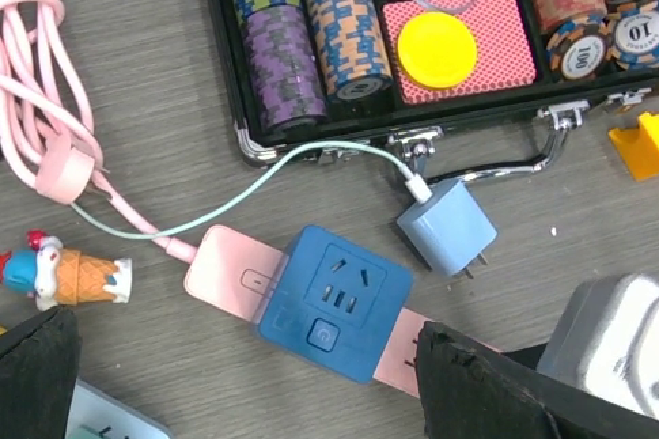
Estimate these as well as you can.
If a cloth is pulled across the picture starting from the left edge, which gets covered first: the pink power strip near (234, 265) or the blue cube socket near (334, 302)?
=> the pink power strip
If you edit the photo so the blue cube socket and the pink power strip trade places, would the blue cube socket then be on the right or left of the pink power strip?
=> left
